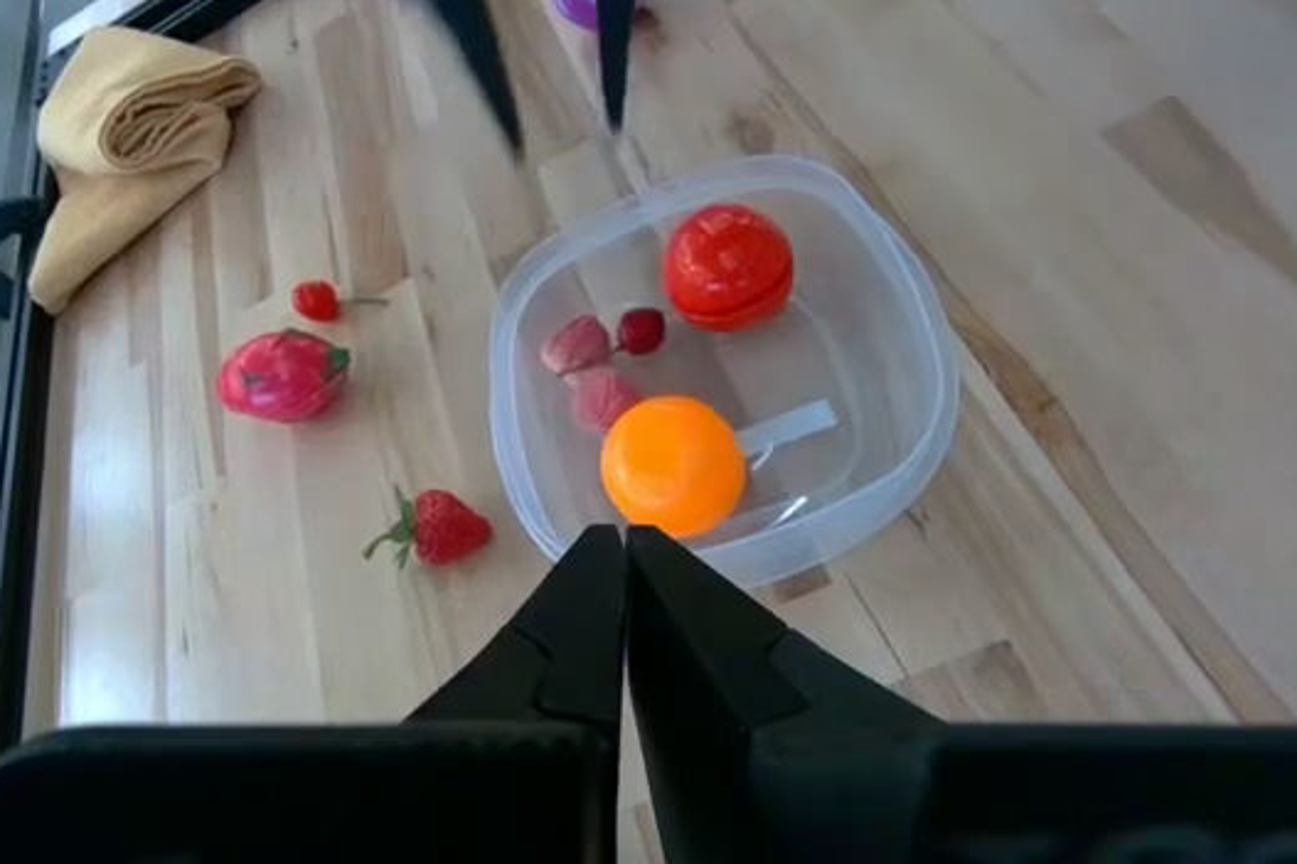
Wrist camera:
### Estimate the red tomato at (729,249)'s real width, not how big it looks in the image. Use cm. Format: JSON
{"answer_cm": 4.9}

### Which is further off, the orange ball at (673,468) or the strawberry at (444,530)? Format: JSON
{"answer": "strawberry"}

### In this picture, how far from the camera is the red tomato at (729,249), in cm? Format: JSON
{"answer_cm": 30.9}

